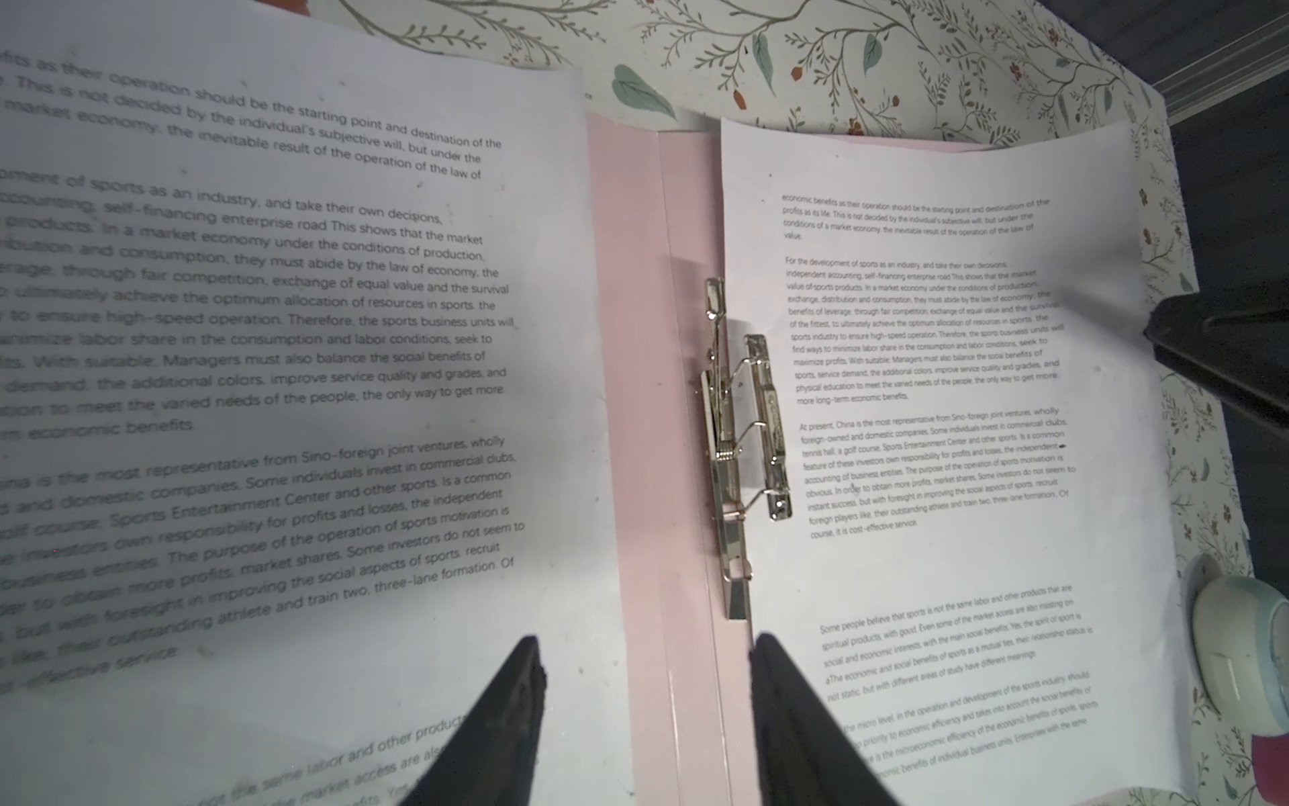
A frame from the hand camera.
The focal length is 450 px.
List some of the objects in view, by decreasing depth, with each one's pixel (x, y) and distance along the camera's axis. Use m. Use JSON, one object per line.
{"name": "white printed paper", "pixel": [972, 570], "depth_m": 0.218}
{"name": "pink file folder", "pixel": [656, 198], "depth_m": 0.197}
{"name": "white printed paper", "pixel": [303, 425], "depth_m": 0.133}

